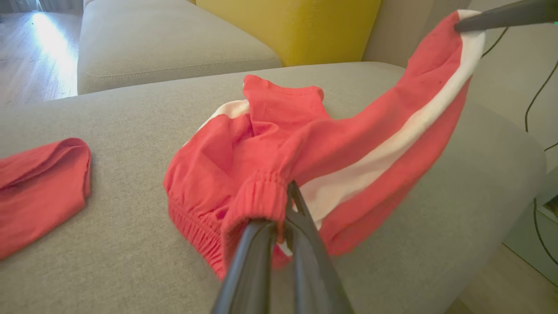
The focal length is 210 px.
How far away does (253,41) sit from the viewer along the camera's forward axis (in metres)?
0.72

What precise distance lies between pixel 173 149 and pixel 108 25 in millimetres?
735

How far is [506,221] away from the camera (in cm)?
26.8

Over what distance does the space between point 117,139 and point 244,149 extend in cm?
15.2

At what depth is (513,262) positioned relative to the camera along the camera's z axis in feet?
1.92

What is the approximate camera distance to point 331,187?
12.9cm

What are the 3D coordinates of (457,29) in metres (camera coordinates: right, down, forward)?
(0.182, -0.140, 0.207)

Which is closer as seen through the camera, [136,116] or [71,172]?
[71,172]

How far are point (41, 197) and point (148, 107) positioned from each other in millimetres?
168

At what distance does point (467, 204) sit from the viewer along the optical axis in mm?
264

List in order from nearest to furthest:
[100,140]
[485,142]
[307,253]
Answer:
[307,253] → [100,140] → [485,142]

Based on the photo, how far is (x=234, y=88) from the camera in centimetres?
36.7

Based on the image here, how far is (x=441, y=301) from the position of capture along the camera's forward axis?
19.4cm

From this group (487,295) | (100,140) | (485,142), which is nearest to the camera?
(100,140)

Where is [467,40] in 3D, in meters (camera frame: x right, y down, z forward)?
(0.184, -0.123, 0.198)

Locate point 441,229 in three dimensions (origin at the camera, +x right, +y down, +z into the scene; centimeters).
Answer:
(18.2, 7.1, 23.3)

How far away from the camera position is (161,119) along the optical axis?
279 millimetres

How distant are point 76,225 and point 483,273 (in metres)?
0.86

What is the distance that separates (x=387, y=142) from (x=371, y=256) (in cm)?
11.3

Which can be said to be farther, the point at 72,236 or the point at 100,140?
the point at 100,140

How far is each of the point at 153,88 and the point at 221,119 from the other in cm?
21.3

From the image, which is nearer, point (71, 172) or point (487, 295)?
point (71, 172)

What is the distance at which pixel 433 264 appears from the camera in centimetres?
20.9
